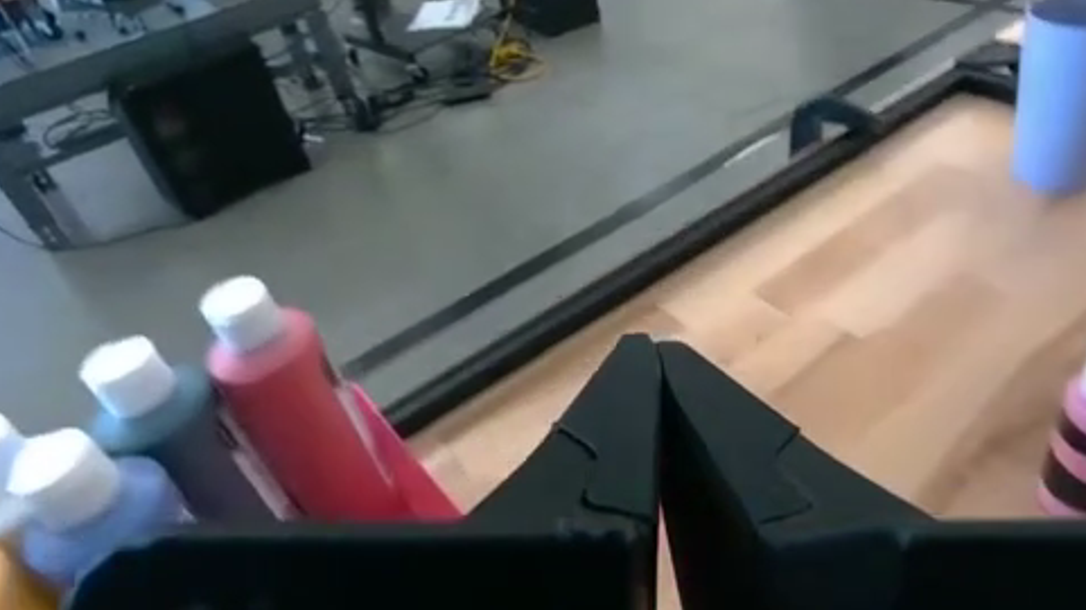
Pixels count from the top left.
Q1. What's the white cap near x=66, y=482's width?
A) 5.5 cm
B) 2.5 cm
C) 3.7 cm
A1. C

Q2. How far away from the viewer does the white cap near x=66, y=482 sit?
A) 25.3 cm
B) 12.6 cm
A2. A

